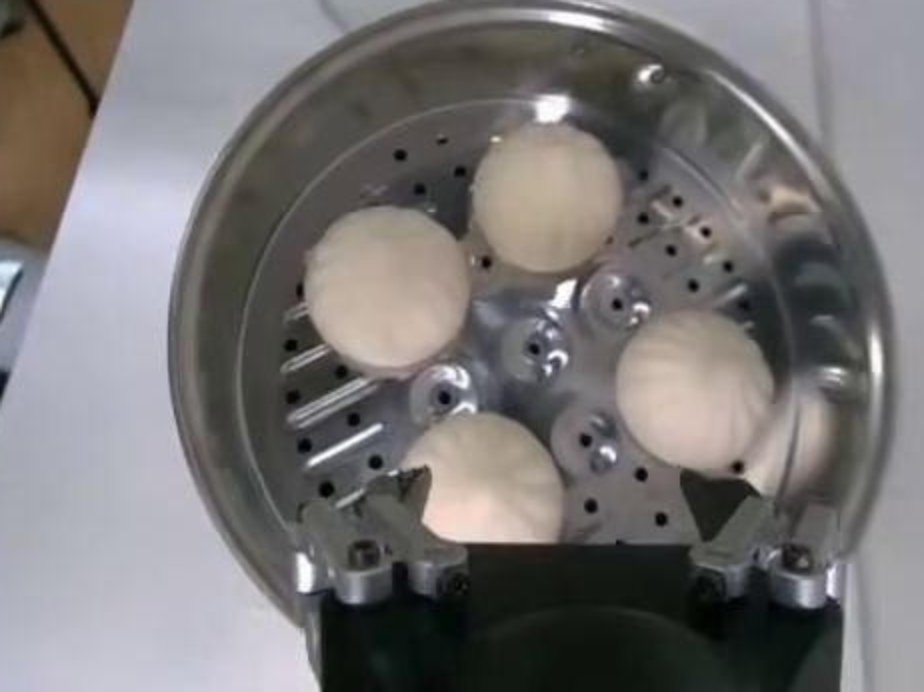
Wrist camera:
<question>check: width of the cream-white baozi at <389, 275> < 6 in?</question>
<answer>yes</answer>
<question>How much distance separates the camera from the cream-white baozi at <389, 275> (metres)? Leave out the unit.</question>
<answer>0.292</answer>
